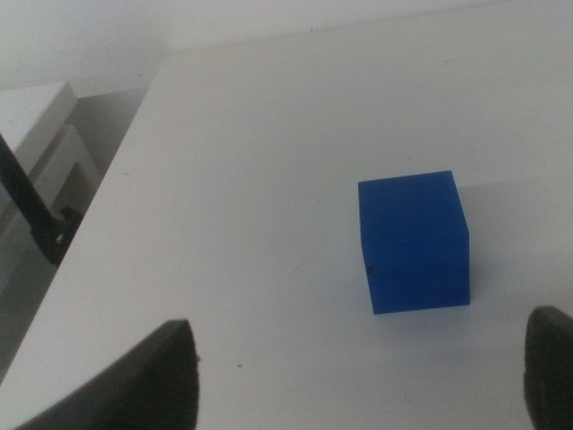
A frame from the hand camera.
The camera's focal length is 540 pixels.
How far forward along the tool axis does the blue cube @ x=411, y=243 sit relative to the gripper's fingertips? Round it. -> approximately 11cm
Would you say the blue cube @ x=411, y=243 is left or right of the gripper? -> right
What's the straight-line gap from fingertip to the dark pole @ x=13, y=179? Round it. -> approximately 41cm
